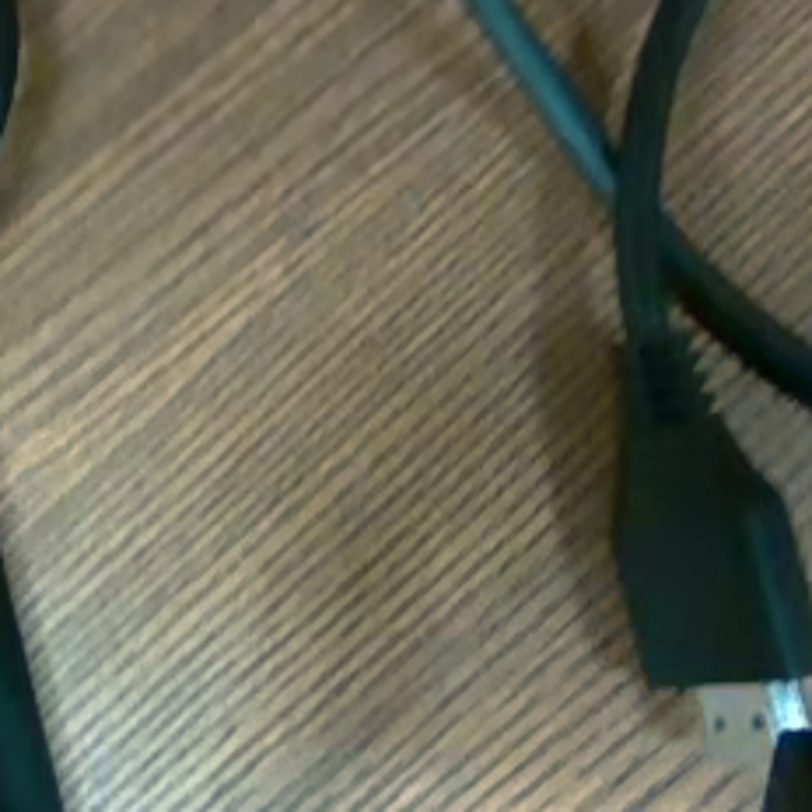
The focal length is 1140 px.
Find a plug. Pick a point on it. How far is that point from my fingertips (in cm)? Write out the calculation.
Where the fingertips would meet: pixel (241, 785), depth ≈ 9.5 cm
Plug: pixel (726, 628), depth ≈ 12.9 cm
Ahead = object depth - fingertip depth = 12.9 - 9.5 = 3.4 cm
Right of the fingertips ≈ 5.5 cm
Down from the fingertips ≈ -0.5 cm
Straight-line distance = √(ahead² + right² + down²) = √(3.4² + 5.5² + (-0.5)²) = 6.5 cm
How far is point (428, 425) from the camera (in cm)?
15.3
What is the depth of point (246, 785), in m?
0.151
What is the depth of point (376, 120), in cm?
16.1
